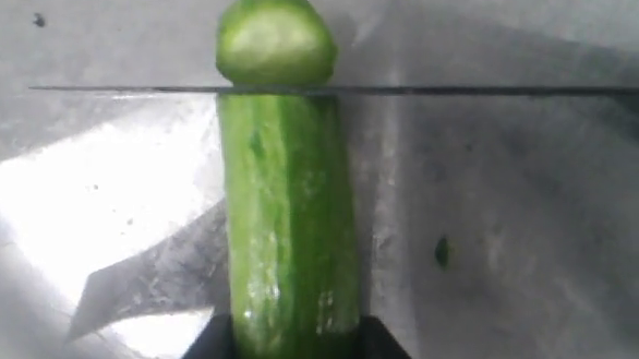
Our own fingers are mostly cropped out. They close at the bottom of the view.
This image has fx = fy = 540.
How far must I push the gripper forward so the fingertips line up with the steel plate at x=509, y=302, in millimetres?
The steel plate at x=509, y=302: 14 millimetres.
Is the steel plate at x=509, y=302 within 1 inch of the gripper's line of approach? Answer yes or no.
no
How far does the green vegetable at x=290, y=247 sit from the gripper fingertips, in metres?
Something like 0.036 metres.
